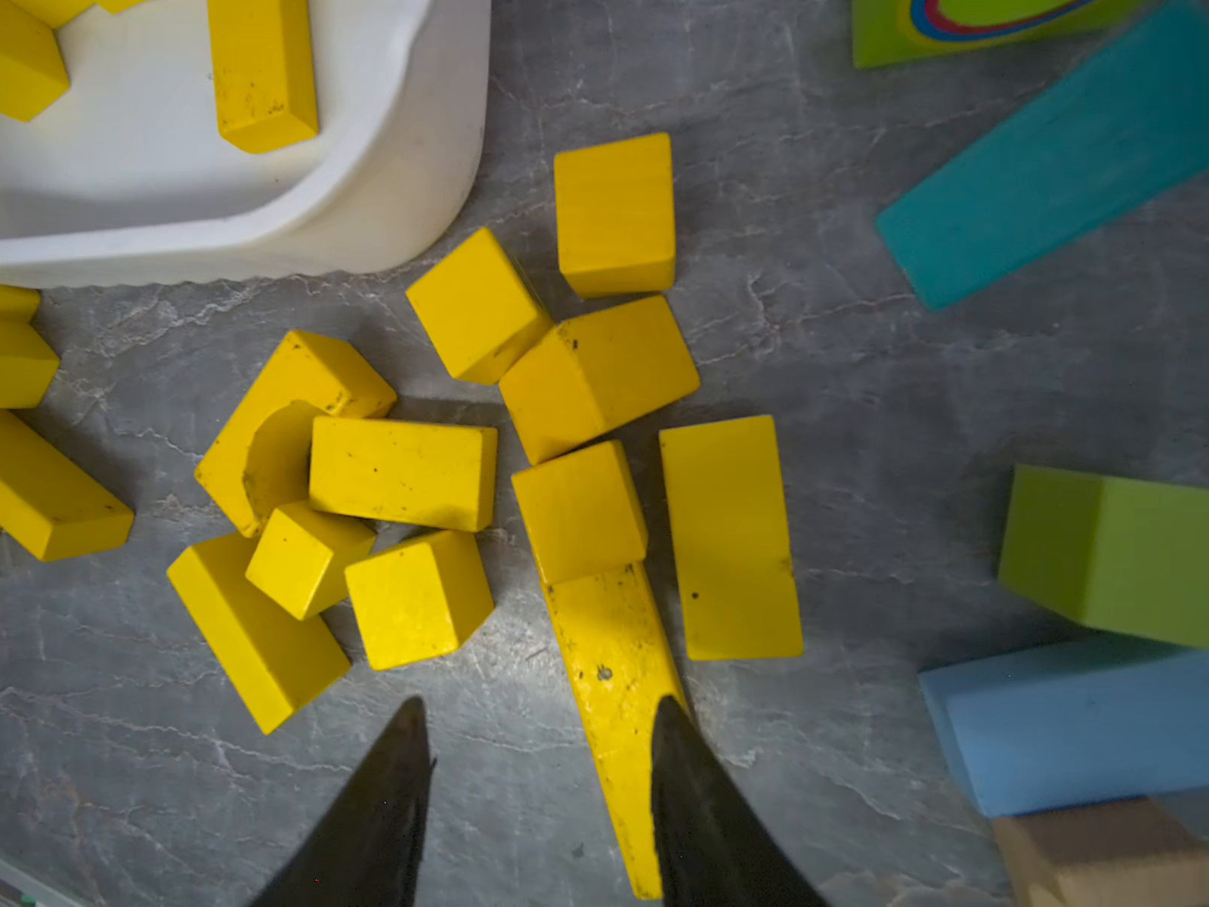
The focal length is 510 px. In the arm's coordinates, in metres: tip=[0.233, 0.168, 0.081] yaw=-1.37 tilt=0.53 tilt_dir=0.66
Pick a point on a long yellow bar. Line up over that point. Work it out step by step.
Long yellow bar: at (606, 667)
Where the gripper would land: (583, 630)
Error right in the image ≈ 0.006 m
Error up in the image ≈ -0.009 m
Image right, in the arm's axes = (cos(yaw), sin(yaw)) = (cos(-1.37), sin(-1.37)) = (0.199, -0.980)
Image up, in the arm's axes = (-sin(yaw), cos(yaw)) = (0.980, 0.199)
Move = error right · image right + error up · image up = 0.006 · (0.199, -0.980) + (-0.009) · (0.980, 0.199) = (-0.008, -0.008) m
Goal = tip + move = (0.233, 0.168) + (-0.008, -0.008) = (0.225, 0.160) m
Distance to move = √((-0.008)² + (-0.008)²) = 0.011 m
Lined up to begin with (within 0.02 m)? 0.011 < 0.02, so yes
